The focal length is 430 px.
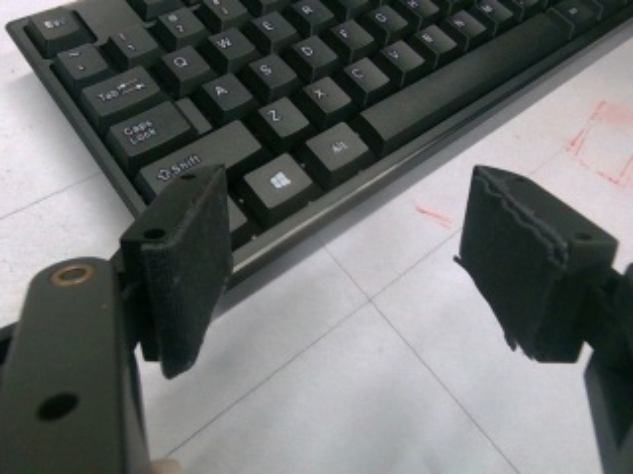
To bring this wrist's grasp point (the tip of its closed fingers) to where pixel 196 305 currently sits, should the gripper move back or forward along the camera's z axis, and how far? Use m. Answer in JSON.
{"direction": "back", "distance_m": 0.022}

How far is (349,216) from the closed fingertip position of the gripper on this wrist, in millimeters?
43

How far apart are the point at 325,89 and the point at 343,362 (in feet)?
0.30

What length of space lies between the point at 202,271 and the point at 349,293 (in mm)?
59

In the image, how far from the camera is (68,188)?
0.14 meters

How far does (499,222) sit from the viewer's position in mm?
90

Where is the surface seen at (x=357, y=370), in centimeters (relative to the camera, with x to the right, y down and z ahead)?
(1.2, 3.9, 12.5)

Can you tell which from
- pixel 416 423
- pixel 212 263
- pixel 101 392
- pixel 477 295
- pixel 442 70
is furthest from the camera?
pixel 442 70

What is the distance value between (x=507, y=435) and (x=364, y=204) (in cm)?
8.4

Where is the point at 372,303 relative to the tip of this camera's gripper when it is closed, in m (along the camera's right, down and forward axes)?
(0.013, 0.026, 0.028)

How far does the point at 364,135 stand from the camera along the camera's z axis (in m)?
0.15

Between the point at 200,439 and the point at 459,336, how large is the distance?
81 mm

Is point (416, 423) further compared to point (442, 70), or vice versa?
point (442, 70)

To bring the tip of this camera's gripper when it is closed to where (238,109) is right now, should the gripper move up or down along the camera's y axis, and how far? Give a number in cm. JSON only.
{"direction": "up", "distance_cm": 3.8}

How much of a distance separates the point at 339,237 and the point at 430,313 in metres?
0.04

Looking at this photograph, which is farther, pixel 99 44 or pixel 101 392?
pixel 99 44

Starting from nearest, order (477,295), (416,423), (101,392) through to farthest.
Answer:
1. (101,392)
2. (416,423)
3. (477,295)

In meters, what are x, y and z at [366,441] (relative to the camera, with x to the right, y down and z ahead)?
(0.014, 0.056, 0.116)

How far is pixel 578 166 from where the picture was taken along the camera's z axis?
17.3cm

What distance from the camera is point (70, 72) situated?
0.14 metres

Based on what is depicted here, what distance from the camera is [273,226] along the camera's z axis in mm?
130

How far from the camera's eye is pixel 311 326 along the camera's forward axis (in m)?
0.13

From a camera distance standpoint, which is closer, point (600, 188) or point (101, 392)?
point (101, 392)

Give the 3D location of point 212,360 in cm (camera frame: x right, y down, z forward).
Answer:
(-3.0, 3.5, 12.2)

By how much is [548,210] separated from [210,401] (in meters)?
0.10

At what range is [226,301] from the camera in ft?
0.43

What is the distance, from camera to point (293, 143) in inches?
5.63
